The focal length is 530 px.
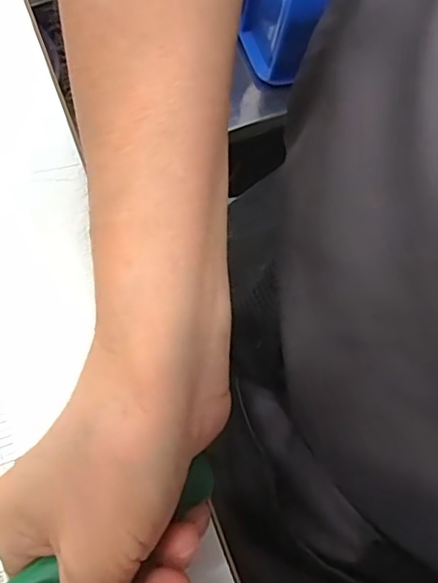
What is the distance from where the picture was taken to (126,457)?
5.71 inches

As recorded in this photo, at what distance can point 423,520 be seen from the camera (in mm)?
234

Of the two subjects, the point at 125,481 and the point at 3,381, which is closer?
the point at 125,481

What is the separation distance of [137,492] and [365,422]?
120 mm

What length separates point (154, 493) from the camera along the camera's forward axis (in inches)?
5.83

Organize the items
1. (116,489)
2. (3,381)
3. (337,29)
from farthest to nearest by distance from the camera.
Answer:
(3,381), (337,29), (116,489)

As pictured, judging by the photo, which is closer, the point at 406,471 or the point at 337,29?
the point at 337,29

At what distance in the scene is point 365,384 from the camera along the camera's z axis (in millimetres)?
225

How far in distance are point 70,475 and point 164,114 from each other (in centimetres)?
10.7

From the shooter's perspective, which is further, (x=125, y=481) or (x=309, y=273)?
(x=309, y=273)

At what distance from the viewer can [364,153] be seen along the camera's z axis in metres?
0.196

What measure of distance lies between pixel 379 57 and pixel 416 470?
0.157 meters

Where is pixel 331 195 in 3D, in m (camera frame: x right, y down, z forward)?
(0.043, -0.039, 0.216)

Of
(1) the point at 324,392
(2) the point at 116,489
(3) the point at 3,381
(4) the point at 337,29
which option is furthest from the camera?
(1) the point at 324,392

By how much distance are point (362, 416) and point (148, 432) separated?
117 millimetres

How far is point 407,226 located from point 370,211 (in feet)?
0.059

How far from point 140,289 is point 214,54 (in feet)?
0.250

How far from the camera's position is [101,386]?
15.3cm

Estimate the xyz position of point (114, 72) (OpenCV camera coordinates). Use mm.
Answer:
(-32, -66, 155)

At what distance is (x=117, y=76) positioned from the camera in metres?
0.155

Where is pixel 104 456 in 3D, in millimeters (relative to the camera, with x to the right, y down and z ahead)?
(-32, 45, 145)

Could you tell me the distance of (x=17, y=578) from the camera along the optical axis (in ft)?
0.550

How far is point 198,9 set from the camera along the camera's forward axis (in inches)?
6.17
